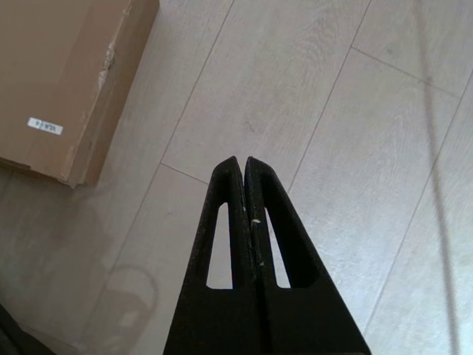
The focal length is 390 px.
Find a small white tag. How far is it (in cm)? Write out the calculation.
Location: (37, 123)
Edges: (28, 121), (61, 131)
Size in the image = √((61 − 28)² + (131 − 121)²) = 34 px
Physical size ≈ 4.1 cm
Depth = focal length × physical size / size in the image = 390 × 4.1 / 34 = 47.0 cm
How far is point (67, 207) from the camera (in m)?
0.592
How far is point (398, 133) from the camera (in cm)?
60.7
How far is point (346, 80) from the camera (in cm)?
60.7
